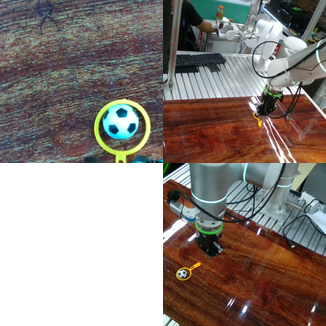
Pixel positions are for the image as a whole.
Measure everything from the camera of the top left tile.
How far does the ball @ (121, 122) lie from the point of view of this shot?
9.3 inches
Tell me how far into the scene the spot at (125, 14) sits, measured from the camera.
10.7 inches
Please tell me the depth of the spot at (82, 144) as seen from the camera.
10.7 inches
What's the camera's distance to the spot at (74, 100)?
10.8 inches
Quick sanity check: the spot at (142, 52) more than 20 inches out from the camera?
No
